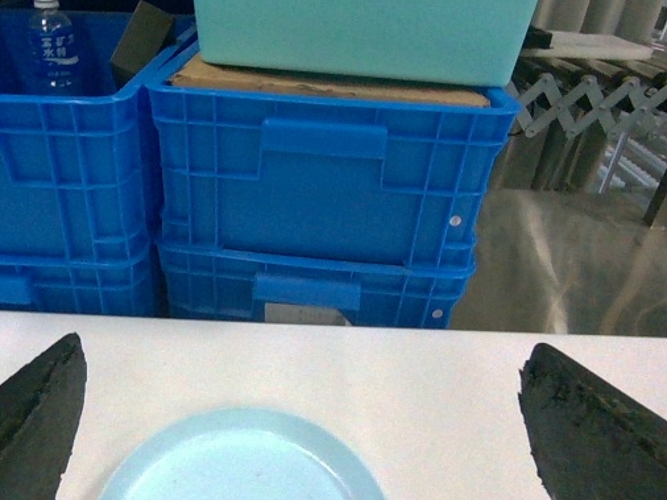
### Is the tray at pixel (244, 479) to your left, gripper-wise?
yes

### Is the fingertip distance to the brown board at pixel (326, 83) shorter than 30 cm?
no

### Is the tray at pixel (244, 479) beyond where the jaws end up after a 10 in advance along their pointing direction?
no

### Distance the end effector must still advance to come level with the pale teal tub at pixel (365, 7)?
Approx. 422 mm.

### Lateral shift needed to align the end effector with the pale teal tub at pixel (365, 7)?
Looks like 79 mm right.

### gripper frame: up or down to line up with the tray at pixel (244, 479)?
In the end effector's frame, pointing straight at the tray at pixel (244, 479) requires the gripper to move down.

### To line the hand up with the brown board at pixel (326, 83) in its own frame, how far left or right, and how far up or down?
The gripper should go 48 mm right and 51 mm down.

